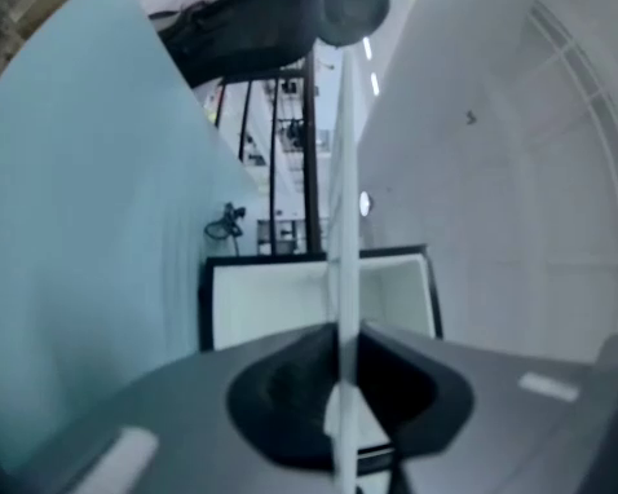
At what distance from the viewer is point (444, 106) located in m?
1.744

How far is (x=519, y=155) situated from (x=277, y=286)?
2431 mm

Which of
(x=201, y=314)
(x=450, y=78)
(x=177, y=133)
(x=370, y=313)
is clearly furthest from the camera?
(x=450, y=78)

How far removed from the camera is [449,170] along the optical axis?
2120mm

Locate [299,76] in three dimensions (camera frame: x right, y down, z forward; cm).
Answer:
(-10.1, -105.0, 96.0)

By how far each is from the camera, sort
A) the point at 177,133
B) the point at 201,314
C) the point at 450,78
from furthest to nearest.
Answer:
1. the point at 450,78
2. the point at 201,314
3. the point at 177,133

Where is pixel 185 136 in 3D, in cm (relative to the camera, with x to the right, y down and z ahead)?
(-24.4, -20.2, 31.6)

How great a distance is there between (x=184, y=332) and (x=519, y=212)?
2.538m

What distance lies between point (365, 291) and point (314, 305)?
14.8 cm

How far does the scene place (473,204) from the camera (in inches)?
71.84

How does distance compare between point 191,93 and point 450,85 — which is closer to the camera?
point 191,93

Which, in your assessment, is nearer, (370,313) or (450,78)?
(370,313)

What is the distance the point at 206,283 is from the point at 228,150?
1.196 feet

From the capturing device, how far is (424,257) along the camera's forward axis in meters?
0.351

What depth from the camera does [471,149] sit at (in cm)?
168.7

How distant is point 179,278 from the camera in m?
0.322

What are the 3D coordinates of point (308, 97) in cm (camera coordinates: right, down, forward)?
(-3.2, -84.3, 92.5)

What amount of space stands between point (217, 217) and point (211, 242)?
67 millimetres

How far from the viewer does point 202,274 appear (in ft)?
1.293

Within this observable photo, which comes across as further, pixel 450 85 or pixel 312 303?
pixel 450 85

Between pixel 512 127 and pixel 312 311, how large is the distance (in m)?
2.489

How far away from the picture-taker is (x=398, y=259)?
1.166 ft

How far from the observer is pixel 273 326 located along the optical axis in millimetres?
527
